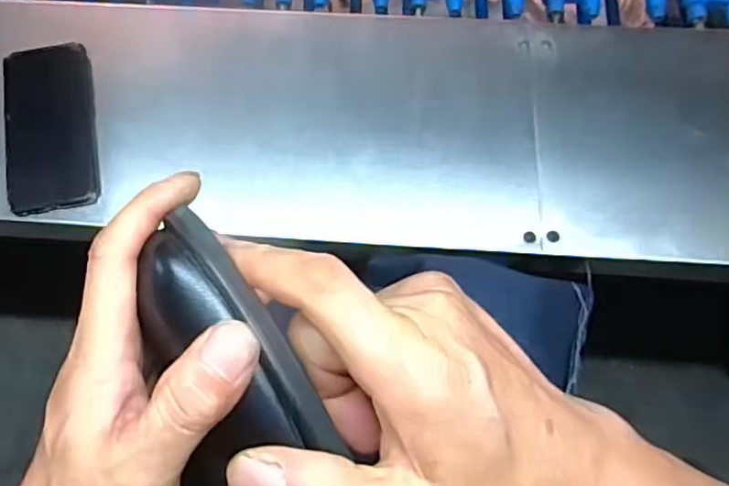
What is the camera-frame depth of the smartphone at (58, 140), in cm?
56.6
